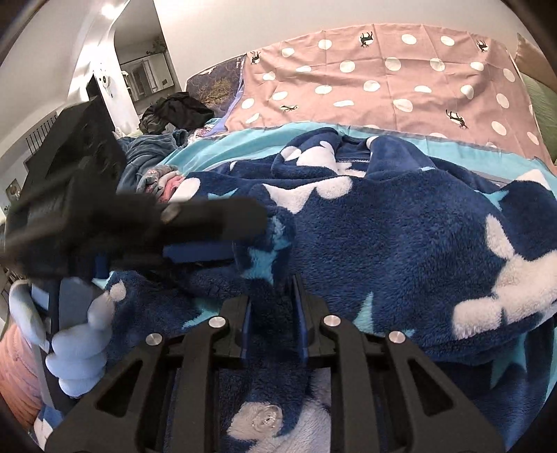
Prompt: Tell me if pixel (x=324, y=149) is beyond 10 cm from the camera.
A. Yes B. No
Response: A

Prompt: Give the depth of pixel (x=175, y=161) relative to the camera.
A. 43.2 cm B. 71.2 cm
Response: B

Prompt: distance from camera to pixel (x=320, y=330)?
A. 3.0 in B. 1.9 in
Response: A

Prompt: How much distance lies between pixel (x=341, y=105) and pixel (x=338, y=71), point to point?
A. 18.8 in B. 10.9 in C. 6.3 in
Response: B

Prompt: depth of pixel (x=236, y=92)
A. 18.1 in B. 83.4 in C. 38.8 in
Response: C

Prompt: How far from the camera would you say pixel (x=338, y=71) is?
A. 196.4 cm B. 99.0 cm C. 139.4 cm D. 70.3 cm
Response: D

